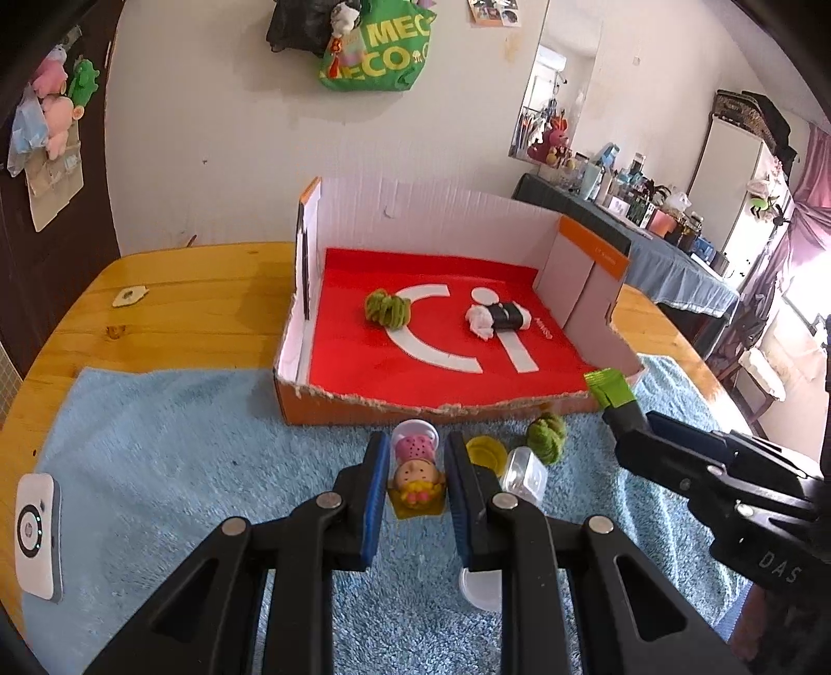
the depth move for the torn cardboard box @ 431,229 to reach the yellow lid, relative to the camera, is closer
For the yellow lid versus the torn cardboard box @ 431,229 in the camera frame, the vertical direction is down.
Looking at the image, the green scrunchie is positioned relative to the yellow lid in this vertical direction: up.
